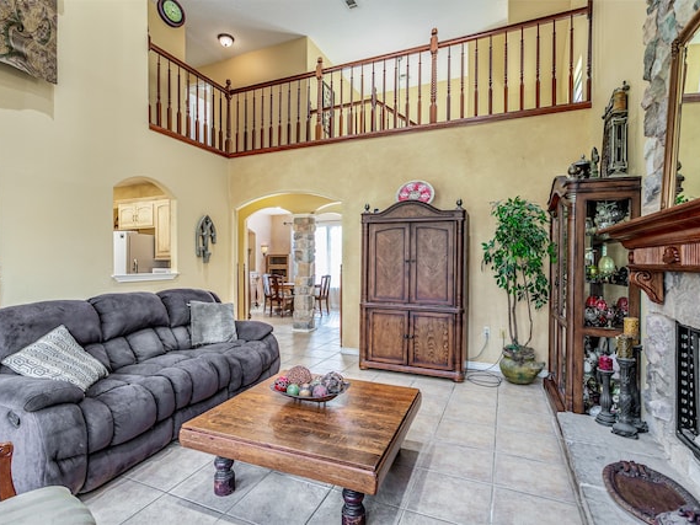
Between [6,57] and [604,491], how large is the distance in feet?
16.5

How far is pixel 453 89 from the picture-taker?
852 centimetres

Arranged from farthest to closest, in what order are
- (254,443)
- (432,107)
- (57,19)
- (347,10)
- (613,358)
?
(347,10) > (432,107) > (57,19) > (613,358) > (254,443)

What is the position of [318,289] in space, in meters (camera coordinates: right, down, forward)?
(-0.81, 0.67, 9.06)

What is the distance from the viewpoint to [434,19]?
240 inches

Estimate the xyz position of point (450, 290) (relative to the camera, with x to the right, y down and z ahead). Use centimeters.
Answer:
(107, 30, 391)

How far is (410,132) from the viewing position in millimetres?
4583

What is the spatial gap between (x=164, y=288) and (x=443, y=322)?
3399 mm

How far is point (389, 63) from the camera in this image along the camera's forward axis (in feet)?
26.0

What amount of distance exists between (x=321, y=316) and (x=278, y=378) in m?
5.78

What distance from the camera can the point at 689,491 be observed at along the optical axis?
169cm

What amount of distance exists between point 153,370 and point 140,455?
0.60 m

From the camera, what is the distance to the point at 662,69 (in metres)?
2.15

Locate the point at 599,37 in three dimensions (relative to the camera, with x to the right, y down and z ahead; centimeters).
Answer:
(240, -217, 359)

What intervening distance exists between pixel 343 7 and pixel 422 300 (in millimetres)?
4694

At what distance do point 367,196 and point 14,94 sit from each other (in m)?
3.65

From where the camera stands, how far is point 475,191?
170 inches

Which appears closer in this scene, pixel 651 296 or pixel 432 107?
pixel 651 296

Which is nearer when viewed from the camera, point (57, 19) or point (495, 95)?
point (57, 19)

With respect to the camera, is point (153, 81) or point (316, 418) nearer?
point (316, 418)

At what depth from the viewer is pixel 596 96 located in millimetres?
3658

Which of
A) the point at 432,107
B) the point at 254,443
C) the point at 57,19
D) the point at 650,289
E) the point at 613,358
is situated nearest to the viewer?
the point at 254,443

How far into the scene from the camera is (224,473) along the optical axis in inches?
75.9
